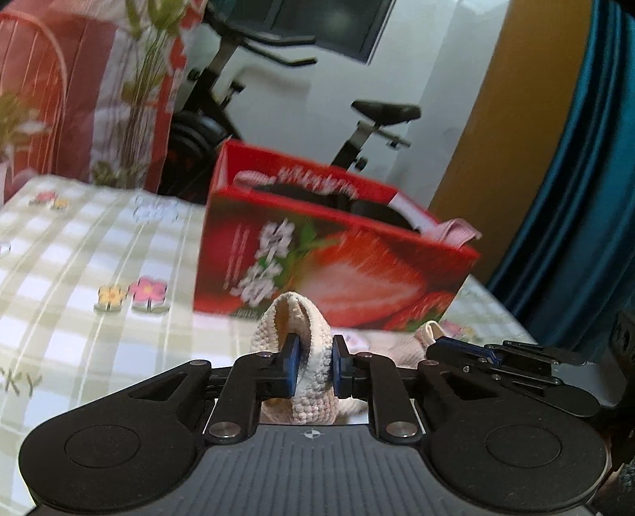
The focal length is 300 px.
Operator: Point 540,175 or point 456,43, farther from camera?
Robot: point 456,43
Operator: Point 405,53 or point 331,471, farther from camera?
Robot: point 405,53
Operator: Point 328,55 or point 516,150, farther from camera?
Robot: point 328,55
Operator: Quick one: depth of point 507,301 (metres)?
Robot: 0.859
